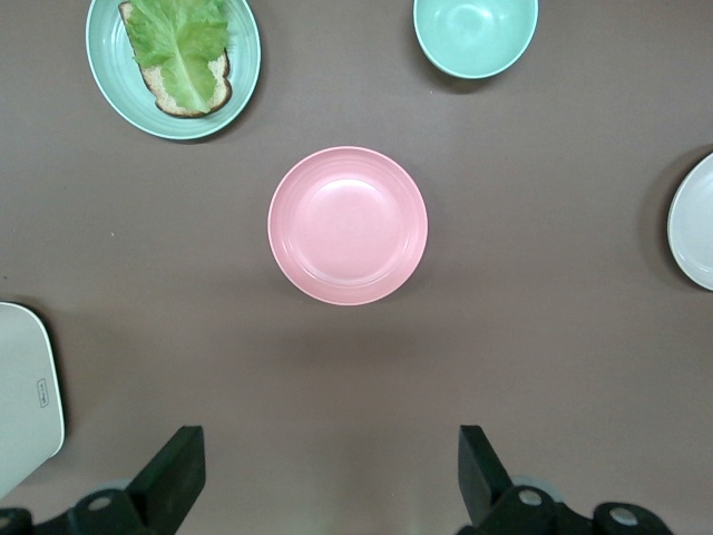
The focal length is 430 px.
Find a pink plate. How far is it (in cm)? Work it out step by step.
Pixel: (347, 225)
Edge pixels: (267, 226), (428, 226)
Span in the image = 428 − 267 = 161 px
Physical span ≈ 20.1 cm
Distance = focal length × physical span / span in the image = 430 × 20.1 / 161 = 53.7 cm
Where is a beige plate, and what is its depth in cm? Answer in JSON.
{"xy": [695, 223], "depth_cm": 55.0}
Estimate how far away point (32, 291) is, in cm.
57.6
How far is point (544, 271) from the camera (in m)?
0.57
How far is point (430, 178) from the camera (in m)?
0.55
